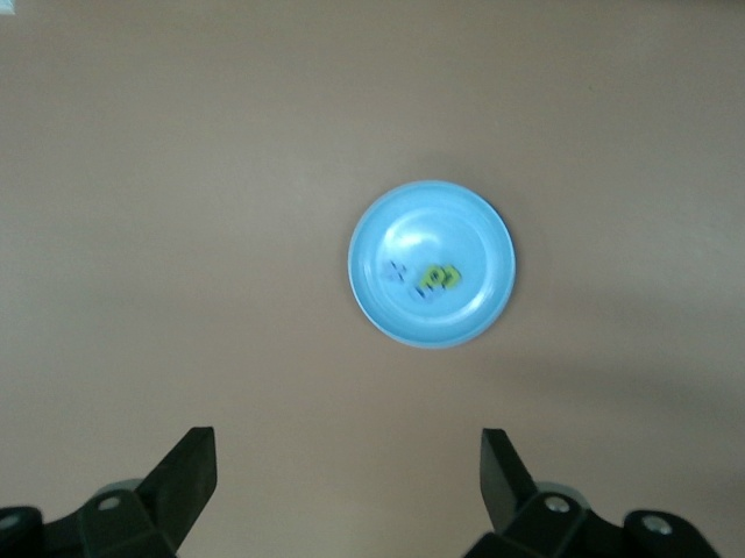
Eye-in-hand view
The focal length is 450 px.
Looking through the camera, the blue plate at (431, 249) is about 22.1 in away.
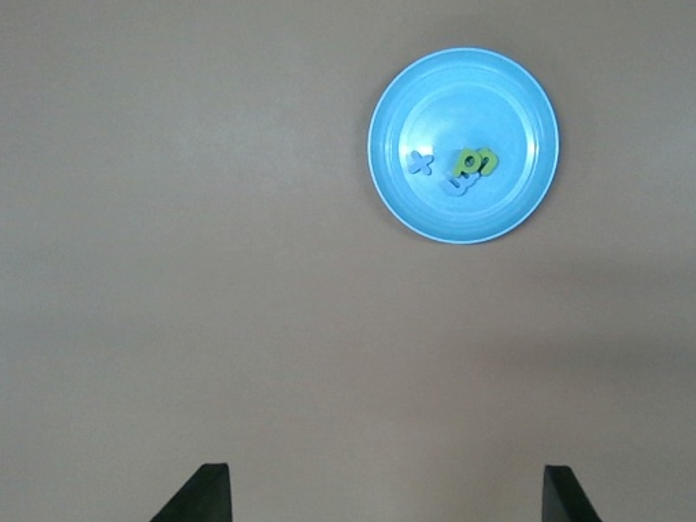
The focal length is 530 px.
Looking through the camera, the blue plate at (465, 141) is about 22.5 in away.
